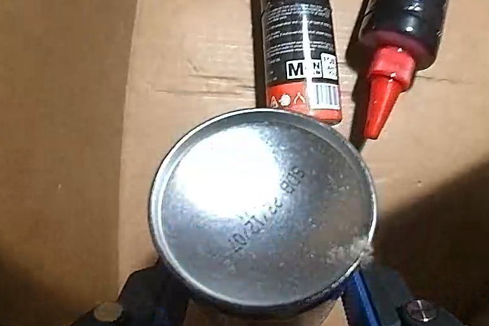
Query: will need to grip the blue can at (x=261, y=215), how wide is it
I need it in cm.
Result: 4.4 cm
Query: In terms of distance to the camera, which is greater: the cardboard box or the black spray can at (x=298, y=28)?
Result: The black spray can
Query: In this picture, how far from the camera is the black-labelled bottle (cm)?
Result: 17.1 cm
